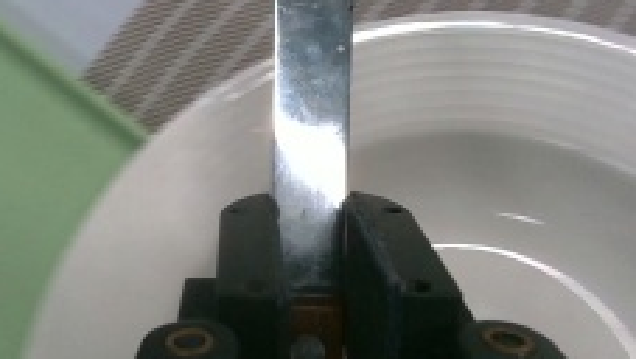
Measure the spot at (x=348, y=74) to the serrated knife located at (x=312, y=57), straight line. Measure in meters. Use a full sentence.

The distance separating the spot at (x=348, y=74) and the serrated knife located at (x=312, y=57) is roughly 0.007 m.

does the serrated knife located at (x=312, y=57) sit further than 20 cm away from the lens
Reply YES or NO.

NO.

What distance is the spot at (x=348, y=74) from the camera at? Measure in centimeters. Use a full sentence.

The spot at (x=348, y=74) appears at a camera distance of 10.2 cm.

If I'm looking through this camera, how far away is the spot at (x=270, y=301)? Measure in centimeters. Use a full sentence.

The spot at (x=270, y=301) appears at a camera distance of 7.5 cm.

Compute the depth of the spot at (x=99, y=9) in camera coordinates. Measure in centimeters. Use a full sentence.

The camera is separated from the spot at (x=99, y=9) by 20.8 cm.

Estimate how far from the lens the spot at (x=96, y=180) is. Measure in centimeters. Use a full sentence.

Relative to the camera, the spot at (x=96, y=180) sits at a depth of 18.8 cm.

